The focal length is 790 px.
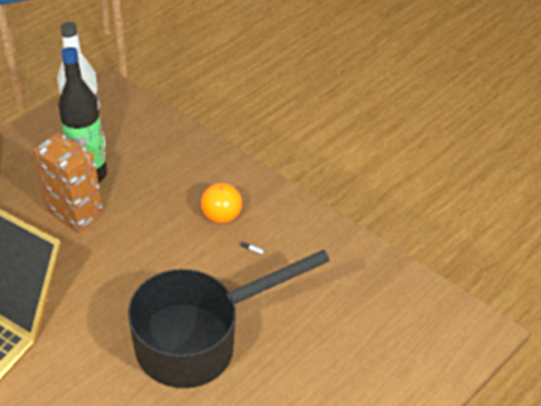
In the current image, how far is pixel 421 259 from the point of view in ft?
7.51

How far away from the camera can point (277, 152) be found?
8.456ft

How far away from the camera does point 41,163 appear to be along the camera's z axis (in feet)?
4.57

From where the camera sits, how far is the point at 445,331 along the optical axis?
1.36 m

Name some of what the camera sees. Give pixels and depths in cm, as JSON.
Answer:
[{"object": "box", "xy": [68, 182], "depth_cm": 136.6}, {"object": "pot", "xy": [194, 321], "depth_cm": 133.4}]

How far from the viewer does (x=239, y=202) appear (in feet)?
4.84

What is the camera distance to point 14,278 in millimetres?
1277

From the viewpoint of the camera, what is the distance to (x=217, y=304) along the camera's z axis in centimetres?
132.2

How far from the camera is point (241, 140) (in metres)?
2.61

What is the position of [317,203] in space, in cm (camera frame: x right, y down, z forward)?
(8.8, 0.1, 154.7)
